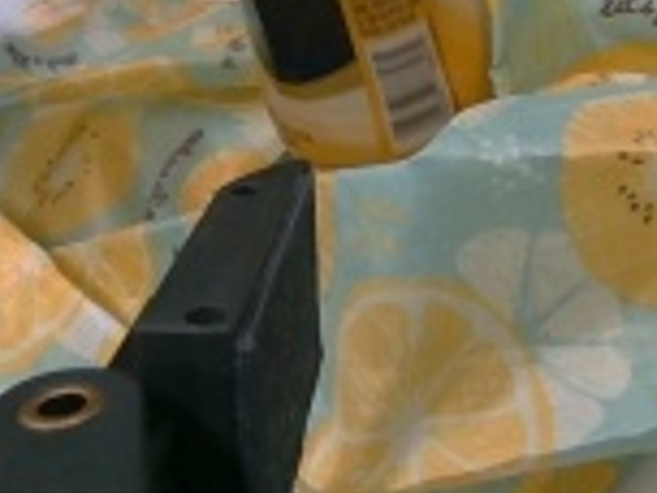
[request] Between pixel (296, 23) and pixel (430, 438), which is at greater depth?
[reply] Pixel (296, 23) is the more distant one.
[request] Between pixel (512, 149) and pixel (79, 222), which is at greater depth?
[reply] Pixel (79, 222) is the more distant one.
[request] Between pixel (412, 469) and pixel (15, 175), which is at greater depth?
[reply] Pixel (15, 175) is the more distant one.
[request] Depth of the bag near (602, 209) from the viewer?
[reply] Estimated at 6.6 in.
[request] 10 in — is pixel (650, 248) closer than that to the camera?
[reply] Yes.
